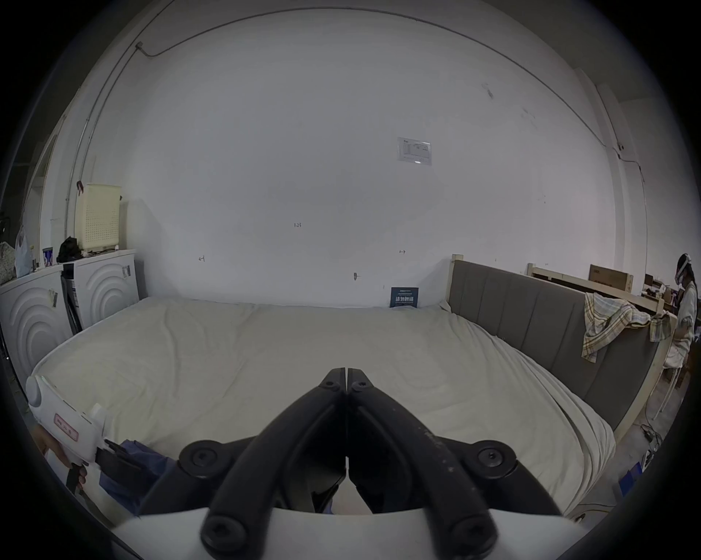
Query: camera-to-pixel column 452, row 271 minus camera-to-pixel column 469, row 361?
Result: Just about 559 millimetres.
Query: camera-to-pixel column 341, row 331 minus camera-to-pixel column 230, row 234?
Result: Just about -234 millimetres.
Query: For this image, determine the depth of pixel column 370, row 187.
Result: Depth: 1099 millimetres.
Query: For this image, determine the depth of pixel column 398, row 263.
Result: I'd say 1199 millimetres.
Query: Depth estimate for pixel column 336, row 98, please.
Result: Pixel column 336, row 98 sits about 956 millimetres away.
